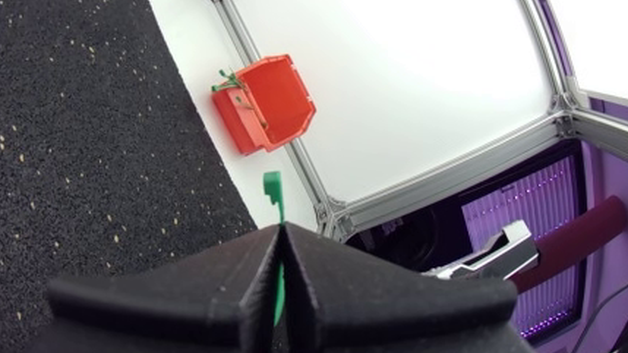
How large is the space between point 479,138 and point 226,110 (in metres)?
0.649

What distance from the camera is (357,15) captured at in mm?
745

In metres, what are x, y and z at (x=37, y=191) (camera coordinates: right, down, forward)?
(-0.208, 0.018, 0.188)

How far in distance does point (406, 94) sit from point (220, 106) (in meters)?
0.473

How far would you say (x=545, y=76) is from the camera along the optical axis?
72.3 centimetres

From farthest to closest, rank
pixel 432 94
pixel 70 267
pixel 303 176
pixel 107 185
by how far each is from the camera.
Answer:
pixel 303 176
pixel 432 94
pixel 107 185
pixel 70 267

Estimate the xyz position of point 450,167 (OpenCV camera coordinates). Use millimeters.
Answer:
(354, -16, 814)

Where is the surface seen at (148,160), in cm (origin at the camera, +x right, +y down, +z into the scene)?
(-18.1, -1.5, 33.3)

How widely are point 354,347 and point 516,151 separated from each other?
3.007 ft

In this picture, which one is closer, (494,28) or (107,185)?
(107,185)

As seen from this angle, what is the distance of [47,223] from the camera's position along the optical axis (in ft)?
0.623

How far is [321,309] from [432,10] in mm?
849

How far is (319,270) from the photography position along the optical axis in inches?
2.39

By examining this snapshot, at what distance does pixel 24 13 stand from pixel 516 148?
1007 millimetres

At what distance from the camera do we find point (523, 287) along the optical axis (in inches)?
79.96

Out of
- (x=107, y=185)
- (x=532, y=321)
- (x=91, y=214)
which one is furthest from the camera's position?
(x=532, y=321)

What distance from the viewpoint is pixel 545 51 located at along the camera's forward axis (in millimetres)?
682

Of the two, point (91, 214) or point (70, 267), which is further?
point (91, 214)

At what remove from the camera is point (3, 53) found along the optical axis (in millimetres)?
172

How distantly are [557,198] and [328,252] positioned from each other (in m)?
3.309

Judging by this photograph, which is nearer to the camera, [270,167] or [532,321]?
[270,167]

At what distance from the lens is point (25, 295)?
0.151m

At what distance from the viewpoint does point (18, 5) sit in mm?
187
